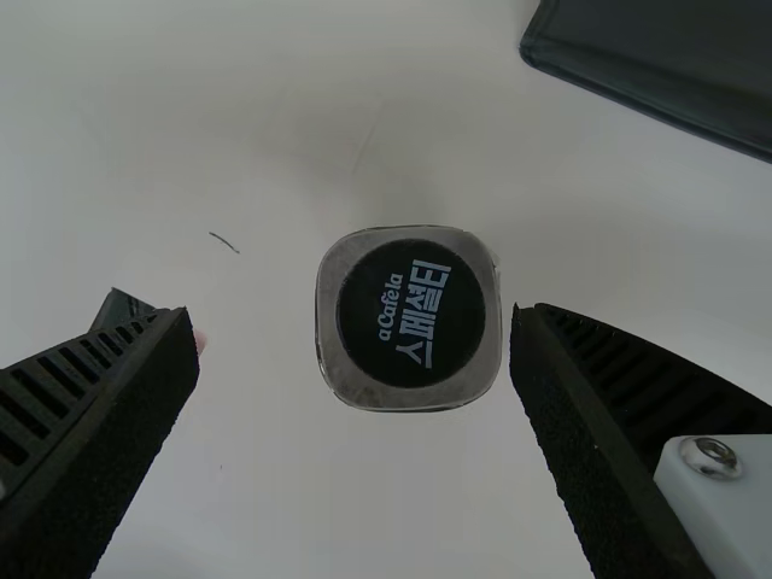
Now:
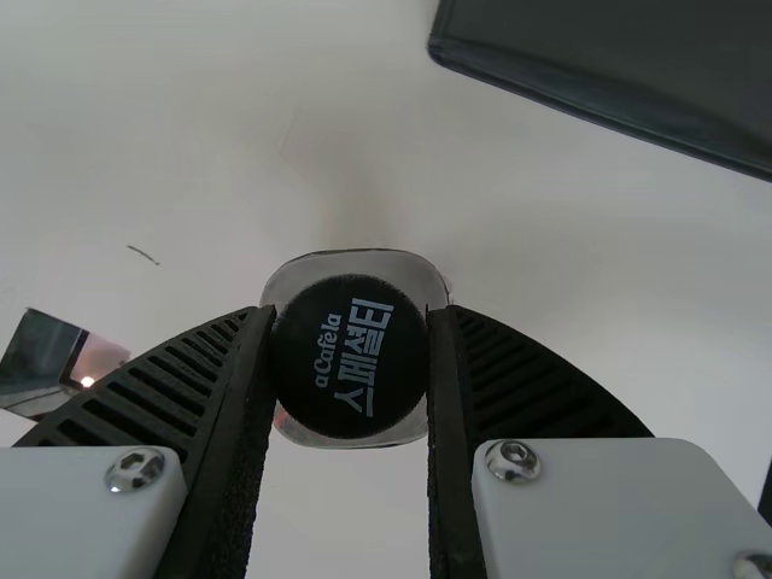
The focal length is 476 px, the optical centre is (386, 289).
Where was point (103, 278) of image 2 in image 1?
[183, 262]
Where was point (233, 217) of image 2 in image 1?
[314, 210]
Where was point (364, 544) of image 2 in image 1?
[427, 546]
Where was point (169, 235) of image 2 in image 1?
[250, 224]
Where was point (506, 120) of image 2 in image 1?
[596, 125]
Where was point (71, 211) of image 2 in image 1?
[157, 195]
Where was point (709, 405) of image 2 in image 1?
out of view
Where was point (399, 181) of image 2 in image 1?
[483, 183]
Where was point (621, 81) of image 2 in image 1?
[730, 90]
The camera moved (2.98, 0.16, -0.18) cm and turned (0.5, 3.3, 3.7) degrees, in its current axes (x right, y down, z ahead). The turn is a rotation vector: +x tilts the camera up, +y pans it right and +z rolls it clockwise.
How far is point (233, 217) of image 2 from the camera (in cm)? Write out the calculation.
Match in image 1: (314, 210)
Lens distortion: small
With the camera's turn undone = (314, 210) rotated by (-0.5, -3.3, -3.7) degrees = (281, 219)
Disparity in x = 281 - 233 = 48 px
Pixels from centre = 281 - 386 = -105 px
Depth = (focal length * move right - pixels from centre * move ahead) / disparity = (476 * 2.98 - (-105) * (-0.18)) / 48 = (1418.48 - 18.9) / 48 = 1399.58 / 48 = 29.2 cm
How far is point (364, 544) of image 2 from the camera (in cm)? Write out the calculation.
Match in image 1: (427, 546)
Lens distortion: small
With the camera's turn undone = (427, 546) rotated by (-0.5, -3.3, -3.7) degrees = (416, 548)
Disparity in x = 416 - 364 = 52 px
Pixels from centre = 416 - 386 = 30 px
Depth = (focal length * move right - pixels from centre * move ahead) / disparity = (476 * 2.98 - 30 * (-0.18)) / 52 = (1418.48 - (-5.4)) / 52 = 1423.88 / 52 = 27.4 cm
